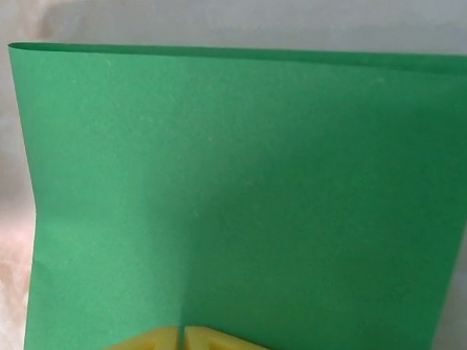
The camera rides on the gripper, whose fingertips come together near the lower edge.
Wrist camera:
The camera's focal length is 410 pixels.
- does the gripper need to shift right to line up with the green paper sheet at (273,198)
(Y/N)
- Y
